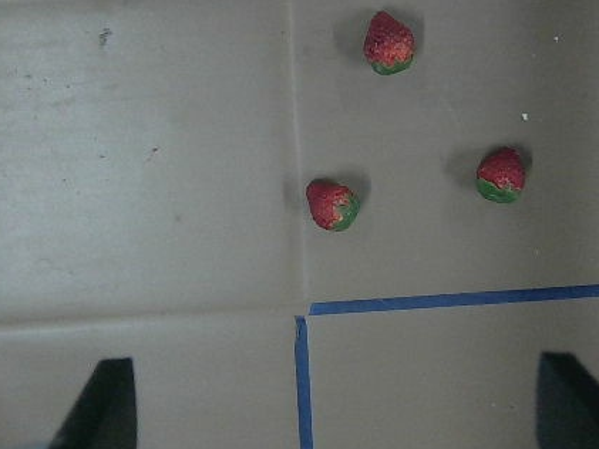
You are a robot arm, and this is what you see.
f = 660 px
Are you pointing at the strawberry located at (x=389, y=44) closely enough that the miss is under 5 cm? (yes/no)
No.
how far ahead of the gripper tips is the strawberry located at (x=389, y=44) along its axis
In cm, please.
About 25 cm.
